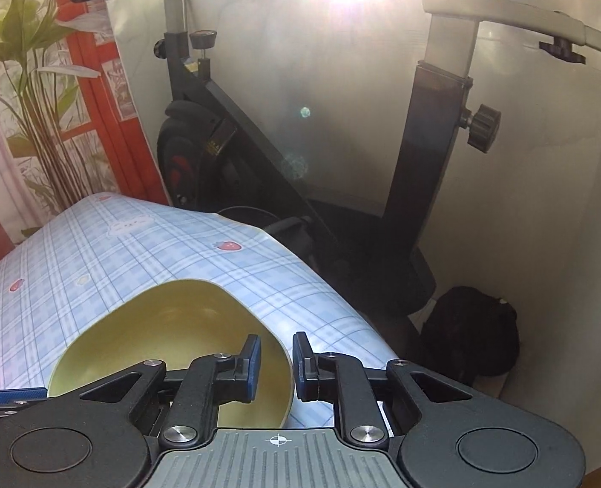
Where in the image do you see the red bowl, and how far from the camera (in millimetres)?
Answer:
red bowl not found
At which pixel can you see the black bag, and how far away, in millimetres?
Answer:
473,331, 604 millimetres
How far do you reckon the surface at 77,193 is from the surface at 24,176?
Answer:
135 millimetres
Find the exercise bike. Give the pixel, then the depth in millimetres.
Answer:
414,160, 376 millimetres
